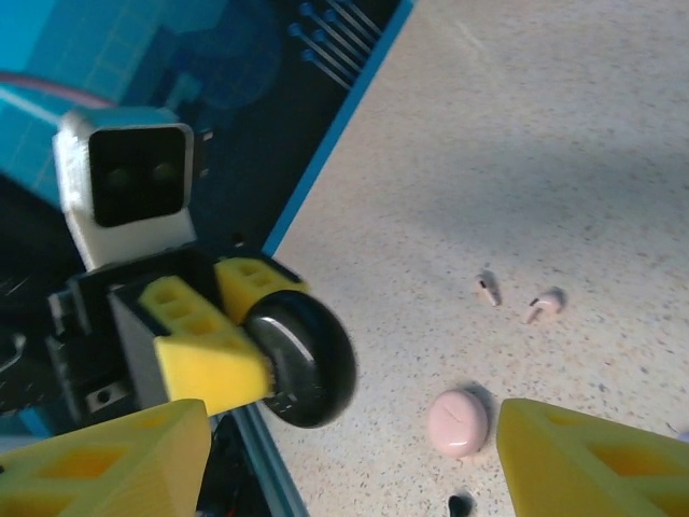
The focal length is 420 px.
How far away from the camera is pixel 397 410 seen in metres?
0.383

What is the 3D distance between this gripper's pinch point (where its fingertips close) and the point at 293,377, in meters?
0.048

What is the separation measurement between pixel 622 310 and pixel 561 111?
19.6cm

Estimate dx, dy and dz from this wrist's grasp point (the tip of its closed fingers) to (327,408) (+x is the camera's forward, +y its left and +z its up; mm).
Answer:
(42, 7, -12)

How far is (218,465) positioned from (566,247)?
455 mm

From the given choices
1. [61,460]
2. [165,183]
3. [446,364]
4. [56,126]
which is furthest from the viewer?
[56,126]

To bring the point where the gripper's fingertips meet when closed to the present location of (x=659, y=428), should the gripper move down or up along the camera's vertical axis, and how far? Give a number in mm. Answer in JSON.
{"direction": "down", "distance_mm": 60}

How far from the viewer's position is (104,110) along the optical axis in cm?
15.7

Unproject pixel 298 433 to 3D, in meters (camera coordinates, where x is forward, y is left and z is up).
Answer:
(0.474, 0.053, -0.192)

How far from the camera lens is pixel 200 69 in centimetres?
63.8

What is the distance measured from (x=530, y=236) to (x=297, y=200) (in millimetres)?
465

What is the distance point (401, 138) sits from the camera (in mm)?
554

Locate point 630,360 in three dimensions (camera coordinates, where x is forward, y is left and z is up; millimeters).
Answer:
(261, -178, -61)

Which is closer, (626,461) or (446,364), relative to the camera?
(626,461)

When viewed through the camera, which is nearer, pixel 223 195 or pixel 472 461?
pixel 472 461

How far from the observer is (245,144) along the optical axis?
27.78 inches

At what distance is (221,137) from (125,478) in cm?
68.7

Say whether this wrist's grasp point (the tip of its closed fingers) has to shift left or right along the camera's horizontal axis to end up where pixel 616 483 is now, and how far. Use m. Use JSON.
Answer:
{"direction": "right", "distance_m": 0.036}

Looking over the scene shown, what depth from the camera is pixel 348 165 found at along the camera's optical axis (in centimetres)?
63.6

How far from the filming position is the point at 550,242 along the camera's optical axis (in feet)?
1.096

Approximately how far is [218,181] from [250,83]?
0.167 meters

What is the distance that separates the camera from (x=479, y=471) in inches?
11.99

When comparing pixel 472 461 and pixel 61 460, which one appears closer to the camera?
pixel 61 460

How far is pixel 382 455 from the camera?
0.375 meters

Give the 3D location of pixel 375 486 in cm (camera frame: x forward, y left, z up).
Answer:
(36.8, -2.6, -19.6)

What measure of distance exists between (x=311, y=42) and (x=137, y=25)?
0.264 m

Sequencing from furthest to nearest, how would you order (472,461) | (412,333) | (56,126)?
(56,126)
(412,333)
(472,461)
